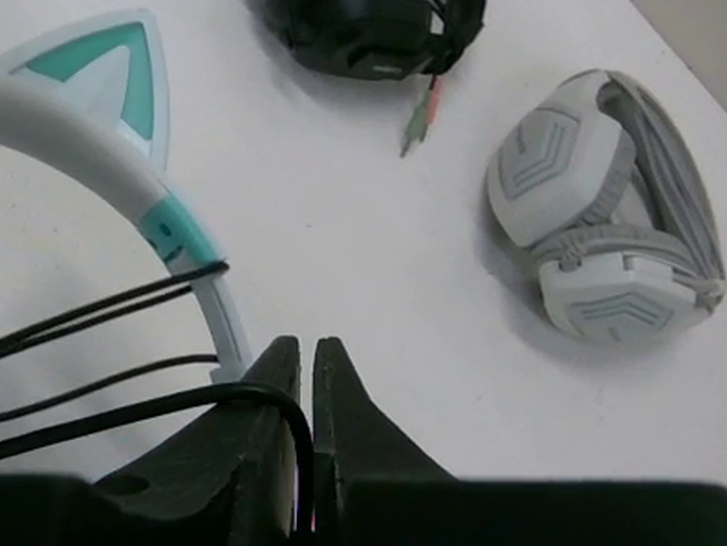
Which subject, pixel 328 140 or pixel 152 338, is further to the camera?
pixel 328 140

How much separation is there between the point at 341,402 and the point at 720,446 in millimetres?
540

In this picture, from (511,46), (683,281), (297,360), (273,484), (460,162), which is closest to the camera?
(273,484)

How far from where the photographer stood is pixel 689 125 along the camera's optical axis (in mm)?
662

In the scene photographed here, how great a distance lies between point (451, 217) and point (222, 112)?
16.8 cm

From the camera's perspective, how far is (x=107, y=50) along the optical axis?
200 mm

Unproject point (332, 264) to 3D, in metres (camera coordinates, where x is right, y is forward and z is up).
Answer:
(-0.019, 0.434, 0.005)

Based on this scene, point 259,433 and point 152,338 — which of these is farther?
point 152,338

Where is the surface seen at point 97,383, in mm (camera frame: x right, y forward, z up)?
(-130, 348, -54)

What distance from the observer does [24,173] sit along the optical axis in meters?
0.359

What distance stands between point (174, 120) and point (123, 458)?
0.190 metres

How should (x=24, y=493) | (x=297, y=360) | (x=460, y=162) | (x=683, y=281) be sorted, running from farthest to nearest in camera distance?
(x=460, y=162), (x=683, y=281), (x=297, y=360), (x=24, y=493)

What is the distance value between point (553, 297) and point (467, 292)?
6.0cm

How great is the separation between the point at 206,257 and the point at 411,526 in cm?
17.4

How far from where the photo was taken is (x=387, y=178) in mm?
473

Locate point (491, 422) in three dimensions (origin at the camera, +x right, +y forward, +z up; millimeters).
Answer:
(80, 458, -94)

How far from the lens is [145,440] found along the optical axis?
1.154ft

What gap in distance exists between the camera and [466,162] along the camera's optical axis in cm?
51.2

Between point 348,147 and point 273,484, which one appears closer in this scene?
point 273,484

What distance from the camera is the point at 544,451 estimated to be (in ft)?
1.547

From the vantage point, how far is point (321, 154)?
1.485 feet

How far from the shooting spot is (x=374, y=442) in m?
0.090

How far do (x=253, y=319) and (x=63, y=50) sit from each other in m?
0.225
